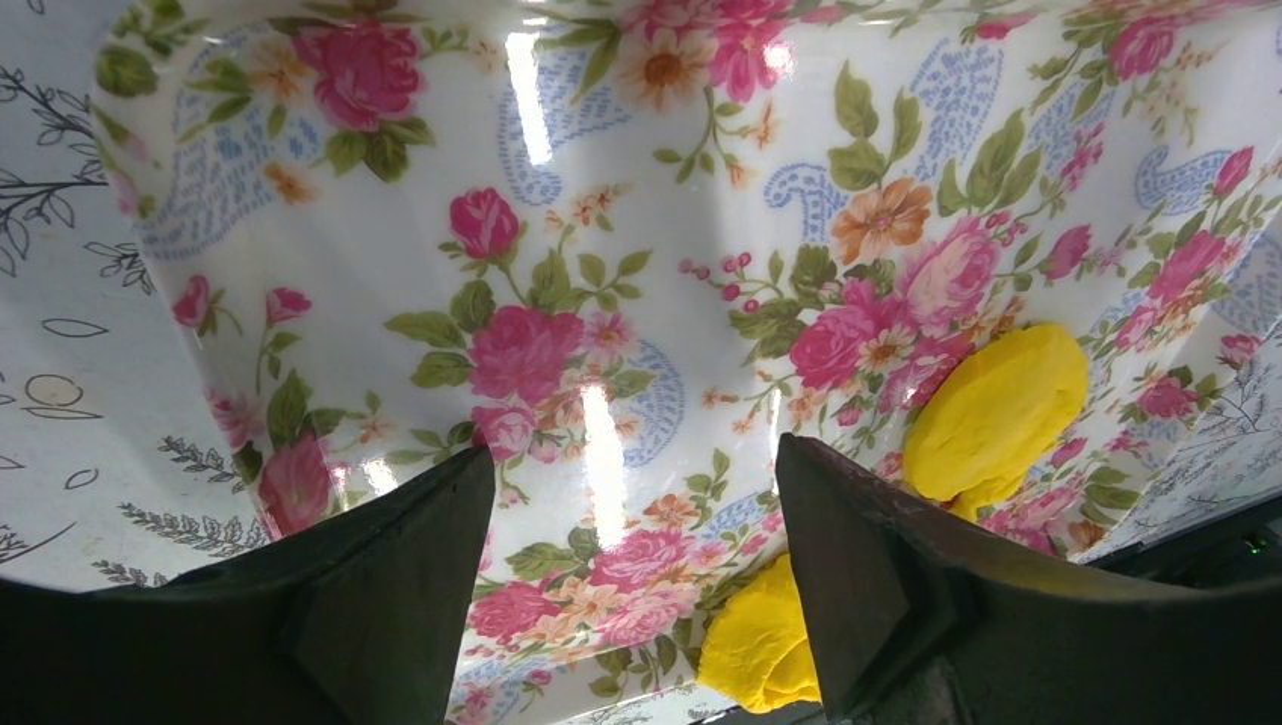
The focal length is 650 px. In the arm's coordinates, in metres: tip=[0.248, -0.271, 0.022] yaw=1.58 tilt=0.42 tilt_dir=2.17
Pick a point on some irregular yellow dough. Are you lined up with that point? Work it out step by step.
Irregular yellow dough: pixel (1003, 407)
Where the gripper would land: (618, 419)
Offset right in the picture ≈ 0.116 m
Offset up in the picture ≈ -0.019 m
Picture right, in the arm's axes = (cos(yaw), sin(yaw)) = (cos(1.58), sin(1.58)) = (-0.009, 1.000)
Picture up, in the arm's axes = (-sin(yaw), cos(yaw)) = (-1.000, -0.009)
Move = offset right × picture right + offset up × picture up = 0.116 × (-0.009, 1.000) + (-0.019) × (-1.000, -0.009) = (0.018, 0.116) m
New position = tip + move = (0.248, -0.271) + (0.018, 0.116) = (0.266, -0.155) m
Distance to move = √(0.018² + 0.116²) = 0.117 m
Lined up (within 0.02 m)? 0.117 ≥ 0.02, so no
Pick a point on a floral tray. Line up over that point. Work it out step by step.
Floral tray: pixel (602, 234)
Where the gripper would land: (618, 419)
Offset right in the picture ≈ -0.002 m
Offset up in the picture ≈ 0.049 m
Picture right, in the arm's axes = (cos(yaw), sin(yaw)) = (cos(1.58), sin(1.58)) = (-0.009, 1.000)
Picture up, in the arm's axes = (-sin(yaw), cos(yaw)) = (-1.000, -0.009)
Move = offset right × picture right + offset up × picture up = -0.002 × (-0.009, 1.000) + 0.049 × (-1.000, -0.009) = (-0.049, -0.002) m
New position = tip + move = (0.248, -0.271) + (-0.049, -0.002) = (0.199, -0.273) m
Distance to move = √((-0.049)² + (-0.002)²) = 0.049 m
Lined up already (within 0.02 m)? 0.049 ≥ 0.02, so no
